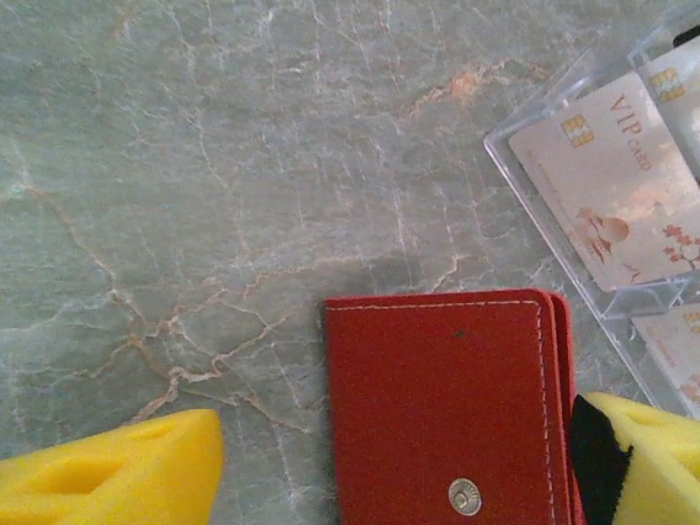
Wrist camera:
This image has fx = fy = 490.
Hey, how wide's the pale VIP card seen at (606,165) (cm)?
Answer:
The pale VIP card seen at (606,165): about 5.4 cm.
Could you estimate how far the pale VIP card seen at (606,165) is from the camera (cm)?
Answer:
Around 19.1 cm.
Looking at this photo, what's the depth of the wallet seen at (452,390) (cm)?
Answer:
Somewhere near 12.5 cm.
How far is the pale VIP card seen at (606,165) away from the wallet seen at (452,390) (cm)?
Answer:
Around 11.8 cm.
